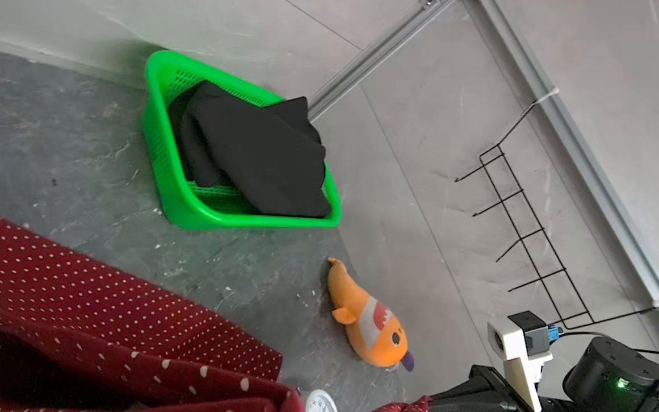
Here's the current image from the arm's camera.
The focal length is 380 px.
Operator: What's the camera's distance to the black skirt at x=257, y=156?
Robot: 23.2 inches
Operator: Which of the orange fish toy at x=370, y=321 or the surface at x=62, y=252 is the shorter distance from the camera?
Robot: the surface at x=62, y=252
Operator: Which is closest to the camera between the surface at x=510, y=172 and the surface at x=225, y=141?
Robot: the surface at x=225, y=141
